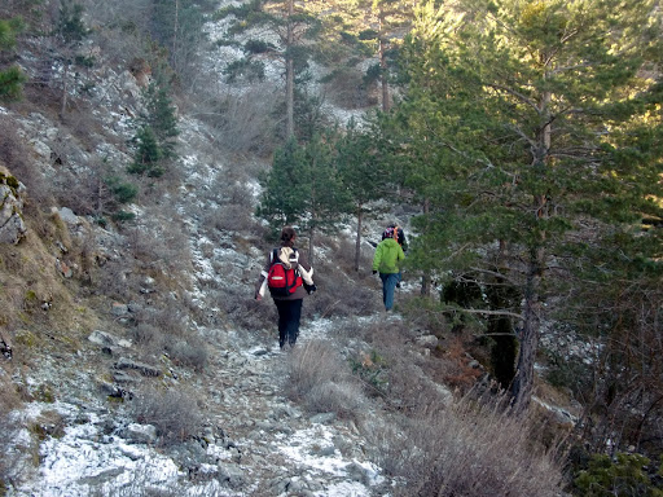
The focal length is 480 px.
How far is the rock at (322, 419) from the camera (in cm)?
512.9
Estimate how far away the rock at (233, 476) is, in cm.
367.0
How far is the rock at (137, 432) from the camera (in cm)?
378.9
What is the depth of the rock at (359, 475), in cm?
397.1
